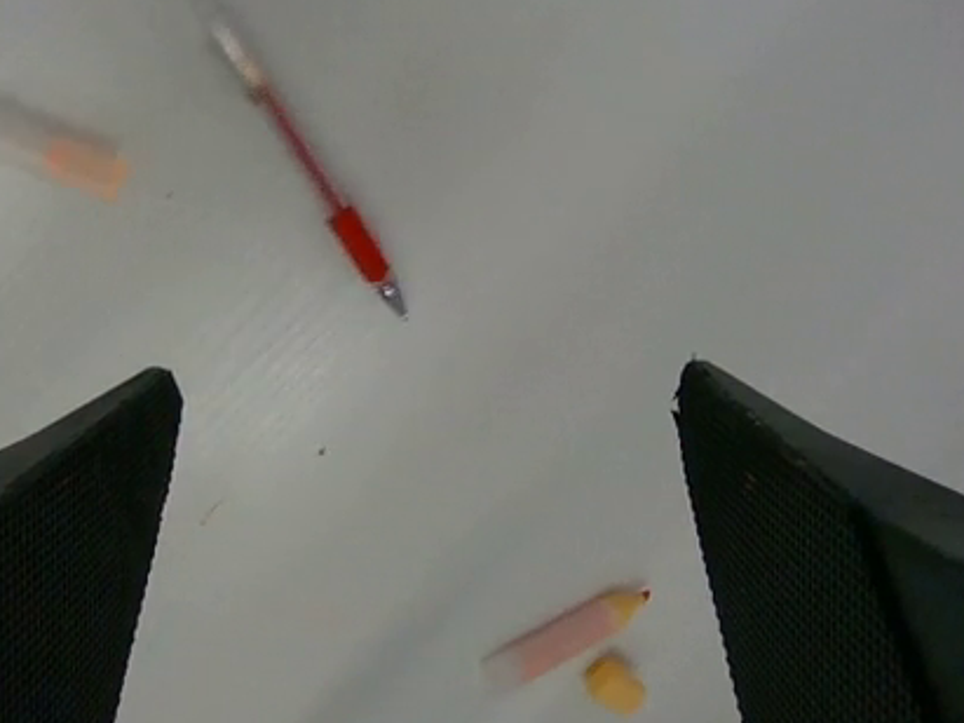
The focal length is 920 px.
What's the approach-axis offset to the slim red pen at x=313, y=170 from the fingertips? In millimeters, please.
Approximately 132 millimeters.
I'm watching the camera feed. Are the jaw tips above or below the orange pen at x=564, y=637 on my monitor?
The jaw tips appear above the orange pen at x=564, y=637 in the camera image.
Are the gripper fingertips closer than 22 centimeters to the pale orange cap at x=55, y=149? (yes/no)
yes
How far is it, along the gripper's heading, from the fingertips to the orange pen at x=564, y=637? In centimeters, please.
7.4 centimeters in the pointing direction.
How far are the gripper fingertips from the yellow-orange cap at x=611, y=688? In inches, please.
Around 17.0 inches, I'd say.
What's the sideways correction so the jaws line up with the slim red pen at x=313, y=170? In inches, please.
Close to 1.4 inches left.
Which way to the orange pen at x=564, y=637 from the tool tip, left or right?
Looks like right.
